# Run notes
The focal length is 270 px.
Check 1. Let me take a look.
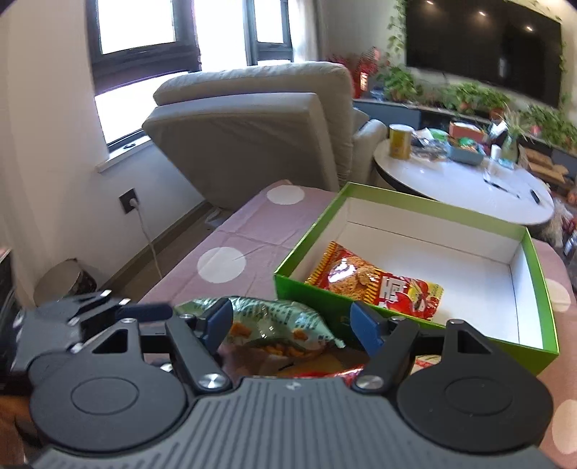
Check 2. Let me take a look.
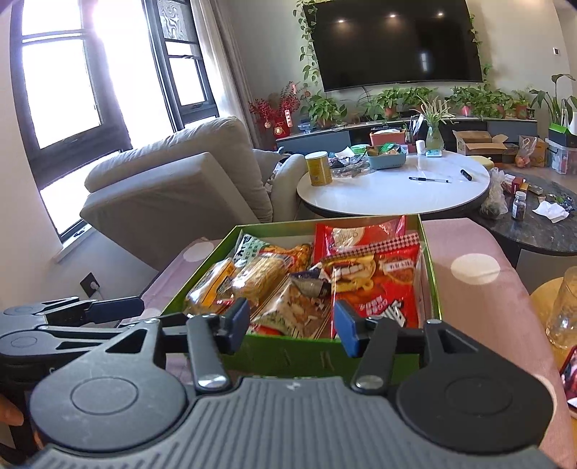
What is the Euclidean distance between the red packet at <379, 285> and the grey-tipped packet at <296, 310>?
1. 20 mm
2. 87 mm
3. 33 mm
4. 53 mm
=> 2.
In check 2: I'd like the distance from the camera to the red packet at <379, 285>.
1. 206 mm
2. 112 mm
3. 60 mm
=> 1.
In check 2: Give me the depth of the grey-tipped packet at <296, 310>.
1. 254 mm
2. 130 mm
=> 1.
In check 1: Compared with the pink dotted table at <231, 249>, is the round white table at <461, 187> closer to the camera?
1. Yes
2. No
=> 2.
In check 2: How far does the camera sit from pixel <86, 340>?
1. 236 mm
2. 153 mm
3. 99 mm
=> 3.
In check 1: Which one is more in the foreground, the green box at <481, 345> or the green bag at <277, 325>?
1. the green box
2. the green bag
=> 1.
